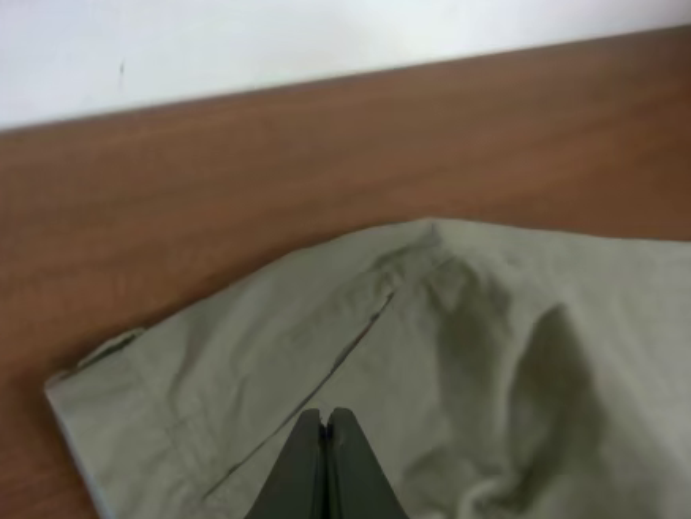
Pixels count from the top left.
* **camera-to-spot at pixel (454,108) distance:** 44.0 centimeters
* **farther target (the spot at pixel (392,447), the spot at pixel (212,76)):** the spot at pixel (212,76)
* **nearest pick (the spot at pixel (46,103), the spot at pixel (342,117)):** the spot at pixel (46,103)
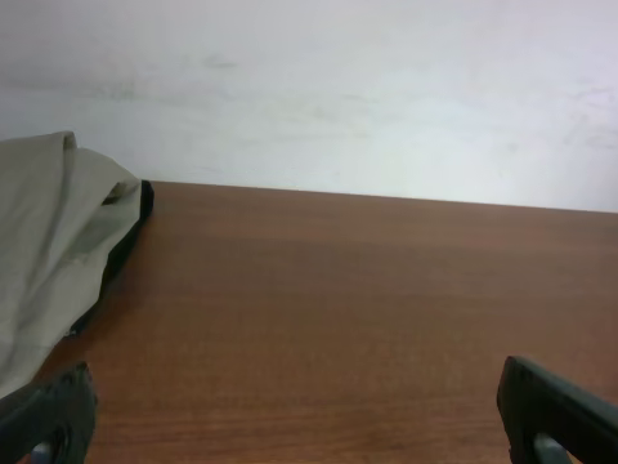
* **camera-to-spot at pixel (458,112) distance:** 61.2 centimeters
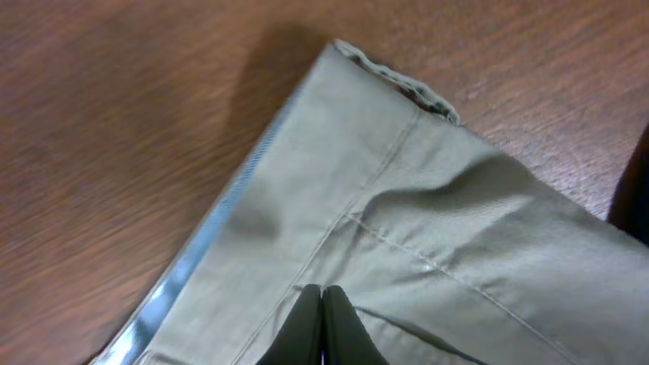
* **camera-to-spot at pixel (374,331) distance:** 13.7 centimeters
